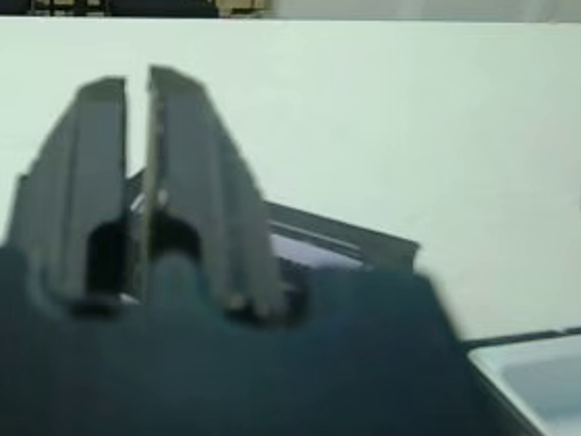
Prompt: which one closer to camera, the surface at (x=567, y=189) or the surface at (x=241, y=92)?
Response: surface at (x=567, y=189)

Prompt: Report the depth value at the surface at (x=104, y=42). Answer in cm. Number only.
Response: 52.8

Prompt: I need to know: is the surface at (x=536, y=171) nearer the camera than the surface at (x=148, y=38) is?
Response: yes

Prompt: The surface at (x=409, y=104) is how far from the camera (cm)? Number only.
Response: 46.4

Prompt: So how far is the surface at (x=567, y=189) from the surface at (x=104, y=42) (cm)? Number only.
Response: 37.3

